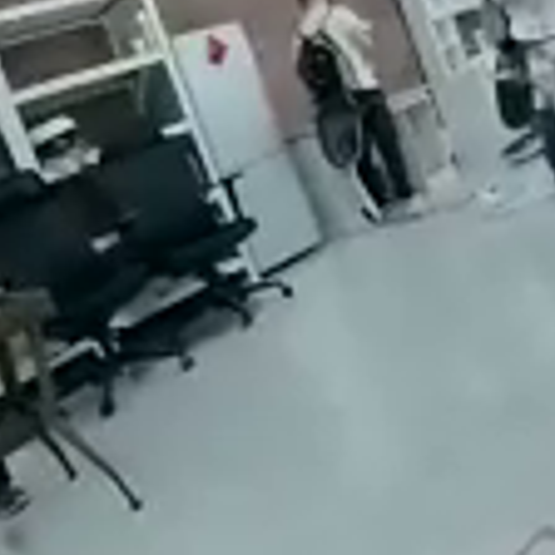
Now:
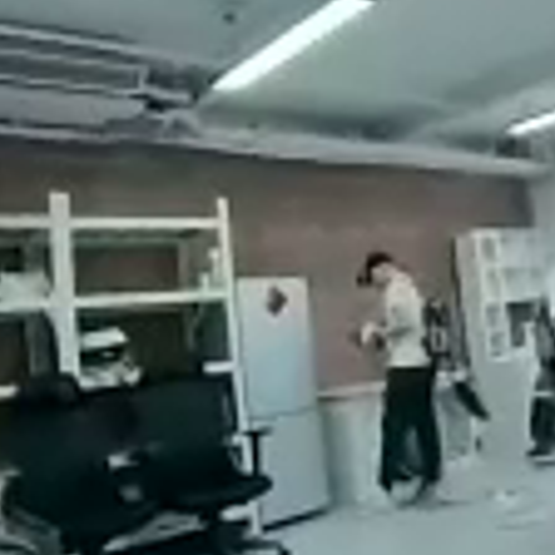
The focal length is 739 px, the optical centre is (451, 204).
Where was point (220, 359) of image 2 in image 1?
[175, 120]
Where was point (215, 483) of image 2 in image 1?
[203, 234]
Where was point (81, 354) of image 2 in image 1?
[34, 149]
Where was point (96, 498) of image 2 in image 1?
[90, 279]
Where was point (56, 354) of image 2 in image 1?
[10, 154]
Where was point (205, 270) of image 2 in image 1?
[136, 35]
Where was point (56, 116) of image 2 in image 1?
out of view
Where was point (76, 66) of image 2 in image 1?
out of view
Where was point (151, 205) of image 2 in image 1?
out of view
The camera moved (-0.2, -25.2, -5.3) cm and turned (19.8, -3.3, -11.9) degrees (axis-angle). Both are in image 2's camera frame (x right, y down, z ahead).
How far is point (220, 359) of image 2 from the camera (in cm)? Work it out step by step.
Match in image 1: (175, 120)
Lens distortion: too large to triangulate
Depth by eye: about 413.7 cm
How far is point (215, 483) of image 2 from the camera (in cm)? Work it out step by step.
Match in image 1: (203, 234)
Lens distortion: too large to triangulate
Depth by eye: about 357.5 cm
